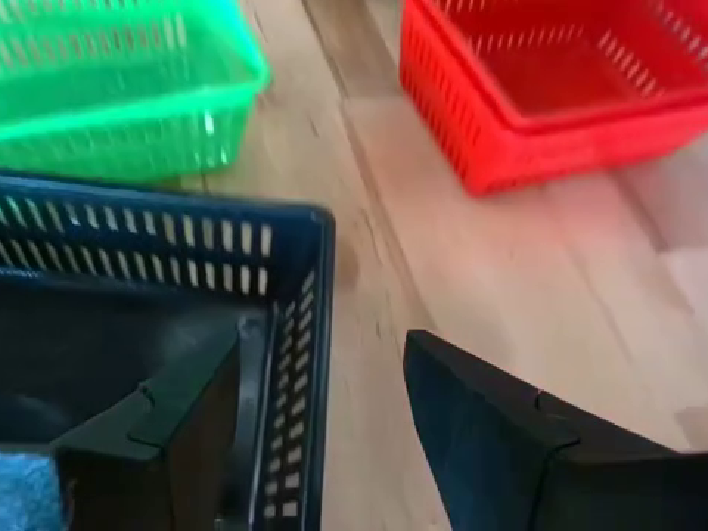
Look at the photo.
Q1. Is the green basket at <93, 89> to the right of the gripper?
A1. No.

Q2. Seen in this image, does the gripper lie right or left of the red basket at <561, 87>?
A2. left

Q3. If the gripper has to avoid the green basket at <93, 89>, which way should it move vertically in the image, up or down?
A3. down

